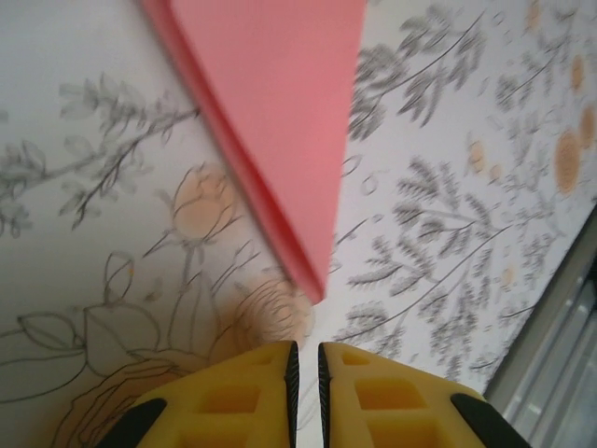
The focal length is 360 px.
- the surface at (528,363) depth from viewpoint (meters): 0.207
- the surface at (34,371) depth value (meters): 0.071
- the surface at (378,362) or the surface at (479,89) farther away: surface at (479,89)
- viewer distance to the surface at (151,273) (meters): 0.083
